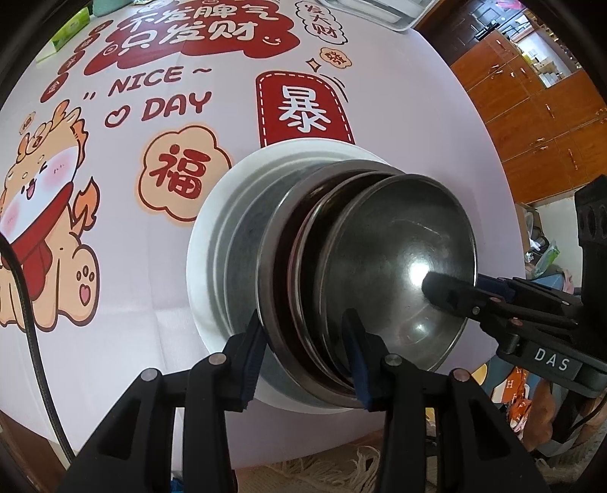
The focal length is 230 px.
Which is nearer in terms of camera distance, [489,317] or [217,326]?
[489,317]

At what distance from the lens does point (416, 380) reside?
63 millimetres

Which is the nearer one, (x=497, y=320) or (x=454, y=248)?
(x=497, y=320)

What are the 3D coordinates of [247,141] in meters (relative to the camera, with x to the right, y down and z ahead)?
(-0.048, -0.102, 0.184)

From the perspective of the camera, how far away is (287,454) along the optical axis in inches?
6.07

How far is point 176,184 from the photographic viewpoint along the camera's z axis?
0.161 m

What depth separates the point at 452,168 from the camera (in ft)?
0.884

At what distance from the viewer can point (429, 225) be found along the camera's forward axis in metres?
0.127

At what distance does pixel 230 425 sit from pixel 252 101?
294 millimetres

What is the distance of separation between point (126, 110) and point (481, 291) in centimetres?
33.3

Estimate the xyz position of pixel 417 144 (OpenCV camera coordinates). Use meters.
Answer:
(0.151, -0.147, 0.251)

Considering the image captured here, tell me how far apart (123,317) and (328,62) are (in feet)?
1.205

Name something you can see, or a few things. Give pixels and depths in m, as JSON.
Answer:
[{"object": "worktop", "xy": [398, 95], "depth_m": 0.263}, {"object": "white plate", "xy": [207, 243], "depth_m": 0.146}]

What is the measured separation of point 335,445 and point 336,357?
0.152 meters

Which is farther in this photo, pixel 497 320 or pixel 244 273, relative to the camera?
pixel 244 273

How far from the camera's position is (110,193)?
14.1 centimetres

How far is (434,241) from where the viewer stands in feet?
0.425

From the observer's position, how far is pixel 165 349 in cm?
14.2
